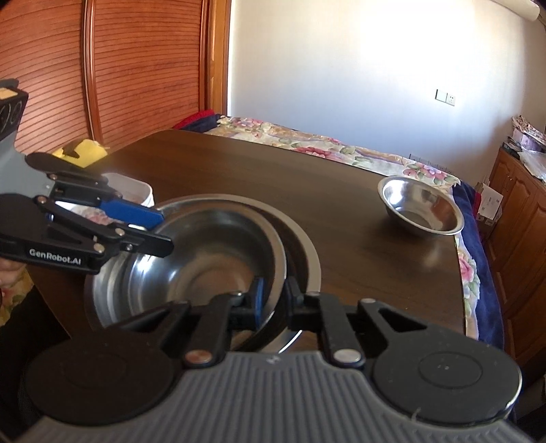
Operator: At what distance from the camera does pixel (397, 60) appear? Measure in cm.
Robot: Estimated at 143.6cm.
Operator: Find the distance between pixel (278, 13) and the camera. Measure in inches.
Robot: It's roughly 61.7in from the lens.
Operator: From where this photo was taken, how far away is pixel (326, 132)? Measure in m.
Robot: Around 2.022m.
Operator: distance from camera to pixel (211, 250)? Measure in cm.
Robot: Roughly 17.3cm.
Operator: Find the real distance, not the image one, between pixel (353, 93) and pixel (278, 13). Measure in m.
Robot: About 0.975m, straight-line.
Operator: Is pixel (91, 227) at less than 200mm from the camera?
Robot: Yes
